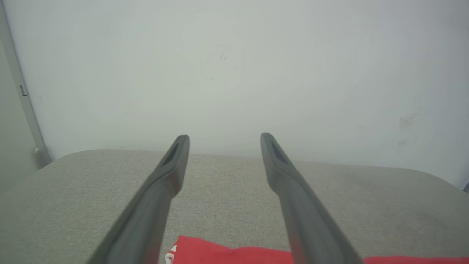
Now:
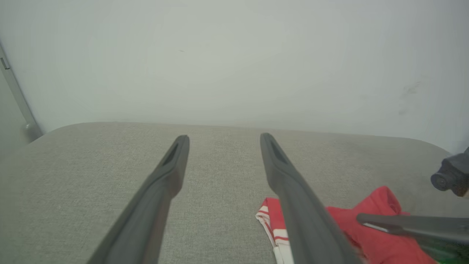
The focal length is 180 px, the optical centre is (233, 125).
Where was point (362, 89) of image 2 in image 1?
[361, 120]
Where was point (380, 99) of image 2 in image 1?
[379, 130]
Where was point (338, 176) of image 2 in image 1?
[339, 210]
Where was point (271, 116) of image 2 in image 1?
hidden
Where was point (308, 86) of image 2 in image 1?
[308, 117]
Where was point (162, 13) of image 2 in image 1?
[173, 51]
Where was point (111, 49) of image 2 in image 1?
[125, 82]
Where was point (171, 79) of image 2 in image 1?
[178, 109]
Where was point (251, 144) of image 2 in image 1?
[253, 175]
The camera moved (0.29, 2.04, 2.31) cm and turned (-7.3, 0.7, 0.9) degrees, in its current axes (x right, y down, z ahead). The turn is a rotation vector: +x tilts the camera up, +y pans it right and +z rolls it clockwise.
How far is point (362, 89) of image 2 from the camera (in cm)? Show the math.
Match in image 1: (361, 120)
Lens distortion: small
Corrected for the turn = (361, 120) rotated by (7.3, -0.7, -0.9) degrees = (359, 95)
Disparity in y = 95 − 89 = 6 px, too small to triangulate
Depth by eye ≈ 63.7 cm
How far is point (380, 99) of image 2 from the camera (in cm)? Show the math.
Match in image 1: (379, 130)
Lens distortion: small
Corrected for the turn = (379, 130) rotated by (7.3, -0.7, -0.9) degrees = (376, 105)
Disparity in y = 105 − 99 = 6 px, too small to triangulate
Depth by eye ≈ 66.0 cm
